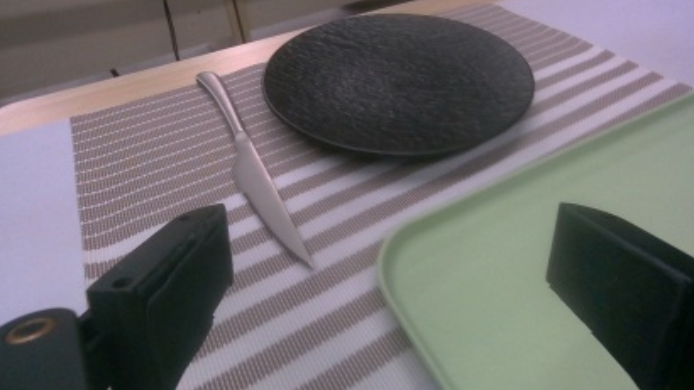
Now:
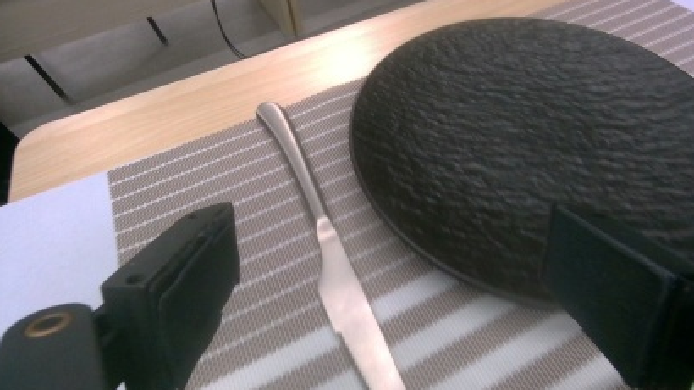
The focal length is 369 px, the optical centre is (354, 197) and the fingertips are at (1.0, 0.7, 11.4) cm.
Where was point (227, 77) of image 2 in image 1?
[175, 68]
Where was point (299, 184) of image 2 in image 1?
[226, 118]
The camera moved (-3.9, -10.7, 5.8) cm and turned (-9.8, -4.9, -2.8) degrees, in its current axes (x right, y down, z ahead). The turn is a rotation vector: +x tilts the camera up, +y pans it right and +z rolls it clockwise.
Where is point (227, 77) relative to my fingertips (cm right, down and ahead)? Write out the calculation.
Match in image 1: (175, 68)
Lens distortion: small
With the camera's turn undone = (175, 68) rotated by (9.8, 4.9, 2.8) degrees = (208, -10)
Shift in y = -10 - 77 = -87 px
Pixels from centre = -10 - 197 = -207 px
Depth = (focal length × move down - pixels from centre × move ahead) / shift = (369 × (-10.7) - (-207) × 5.8) / (-87) = (-3948.3 - (-1200.6)) / (-87) = -2747.7 / (-87) = 31.6 cm
Right of the camera = (x - centre x) × depth / focal length = (227 - 354) × 31.6 / 369 = -10.9 cm
Down from the camera = (y - centre y) × depth / focal length = (77 - 197) × 31.6 / 369 = -10.3 cm
Offset = (right, down, depth) - fingertips = (-10.9, -10.3, 31.6) - (1.0, 0.7, 11.4) = (-11.9, -11.0, 20.2) cm
Would the fingertips close on that exact spot? no
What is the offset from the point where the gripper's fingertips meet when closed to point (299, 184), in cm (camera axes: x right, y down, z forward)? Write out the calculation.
Match in image 1: (226, 118)
Lens distortion: small
With the camera's turn undone = (226, 118) rotated by (9.8, 4.9, 2.8) degrees = (260, 46)
Shift in y = 46 - 184 = -138 px
Pixels from centre = 46 - 197 = -151 px
Depth = (focal length × move down - pixels from centre × move ahead) / shift = (369 × (-10.7) - (-151) × 5.8) / (-138) = (-3948.3 - (-875.8)) / (-138) = -3072.5 / (-138) = 22.3 cm
Right of the camera = (x - centre x) × depth / focal length = (299 - 354) × 22.3 / 369 = -3.3 cm
Down from the camera = (y - centre y) × depth / focal length = (184 - 197) × 22.3 / 369 = -0.8 cm
Offset = (right, down, depth) - fingertips = (-3.3, -0.8, 22.3) - (1.0, 0.7, 11.4) = (-4.3, -1.5, 10.9) cm
Would the fingertips close on that exact spot? no
